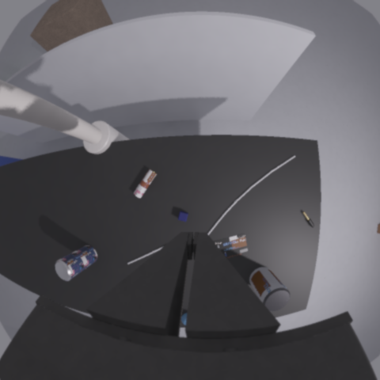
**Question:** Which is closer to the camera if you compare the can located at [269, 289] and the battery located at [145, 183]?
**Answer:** the can

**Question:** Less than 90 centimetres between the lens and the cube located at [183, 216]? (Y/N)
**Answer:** Y

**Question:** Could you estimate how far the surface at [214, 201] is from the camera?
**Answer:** roughly 41.4 centimetres

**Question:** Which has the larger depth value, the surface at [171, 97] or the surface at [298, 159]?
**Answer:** the surface at [171, 97]

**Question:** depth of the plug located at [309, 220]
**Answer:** roughly 39.1 centimetres

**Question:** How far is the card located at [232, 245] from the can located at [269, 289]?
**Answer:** roughly 14.4 centimetres

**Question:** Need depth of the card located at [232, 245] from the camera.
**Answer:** roughly 41.2 centimetres

